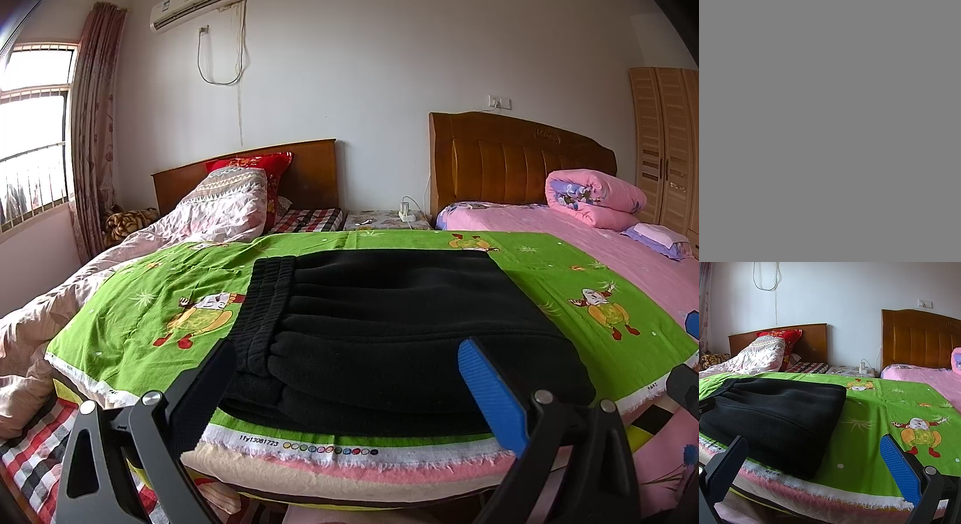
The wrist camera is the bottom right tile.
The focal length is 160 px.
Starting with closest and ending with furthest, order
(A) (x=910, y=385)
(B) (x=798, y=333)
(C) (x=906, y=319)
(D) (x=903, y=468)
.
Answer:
(D) (x=903, y=468)
(A) (x=910, y=385)
(C) (x=906, y=319)
(B) (x=798, y=333)

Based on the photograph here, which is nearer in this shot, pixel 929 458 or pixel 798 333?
pixel 929 458

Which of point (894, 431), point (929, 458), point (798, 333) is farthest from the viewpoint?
point (798, 333)

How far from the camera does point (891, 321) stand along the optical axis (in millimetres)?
1441

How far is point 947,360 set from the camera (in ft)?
4.39

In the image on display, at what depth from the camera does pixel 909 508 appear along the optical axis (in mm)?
144

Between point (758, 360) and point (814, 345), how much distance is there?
67.3 cm

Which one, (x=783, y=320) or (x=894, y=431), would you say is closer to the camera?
(x=894, y=431)

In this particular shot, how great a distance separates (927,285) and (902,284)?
0.32 metres

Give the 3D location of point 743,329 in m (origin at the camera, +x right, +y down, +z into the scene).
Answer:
(-1.207, -0.914, 1.919)

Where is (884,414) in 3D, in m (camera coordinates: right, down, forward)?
(0.134, 0.051, 0.378)

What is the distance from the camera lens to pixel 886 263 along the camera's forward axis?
50.47 inches

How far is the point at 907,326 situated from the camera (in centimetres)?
139.8

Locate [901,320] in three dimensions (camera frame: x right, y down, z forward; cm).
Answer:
(74.9, -72.8, 140.9)

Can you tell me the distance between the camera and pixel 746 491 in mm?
200

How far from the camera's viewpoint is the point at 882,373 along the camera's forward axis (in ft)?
4.95

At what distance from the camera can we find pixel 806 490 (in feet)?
0.58

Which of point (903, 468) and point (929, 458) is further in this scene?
point (929, 458)

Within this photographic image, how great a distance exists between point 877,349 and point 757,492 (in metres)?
1.73

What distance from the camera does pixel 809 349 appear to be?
1810mm

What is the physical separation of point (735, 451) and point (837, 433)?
0.761 feet

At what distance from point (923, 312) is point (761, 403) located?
69.47 inches

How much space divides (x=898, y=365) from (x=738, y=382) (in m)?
1.39
